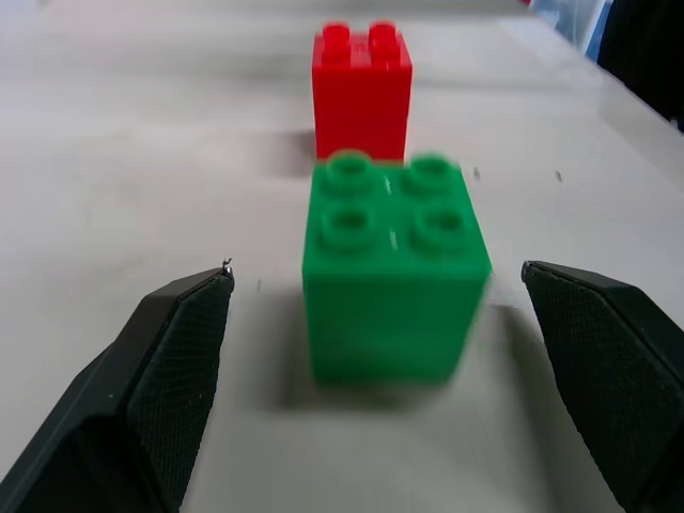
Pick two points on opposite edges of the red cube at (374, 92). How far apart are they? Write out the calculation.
True span ≈ 3.0 cm
Edges: (313, 92), (410, 92)
Apparent span = 410 − 313 = 97 px
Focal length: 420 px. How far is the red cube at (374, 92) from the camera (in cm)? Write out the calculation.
Depth = focal length × true span / apparent span = 420 × 3.0 / 97 = 13.0 cm
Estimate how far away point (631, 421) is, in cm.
6.4
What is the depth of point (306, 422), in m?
0.085
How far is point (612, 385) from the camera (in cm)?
6.8
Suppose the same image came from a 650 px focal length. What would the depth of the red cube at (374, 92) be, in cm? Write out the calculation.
Depth = focal length × true span / apparent span = 650 × 3.0 / 97 = 20.1 cm
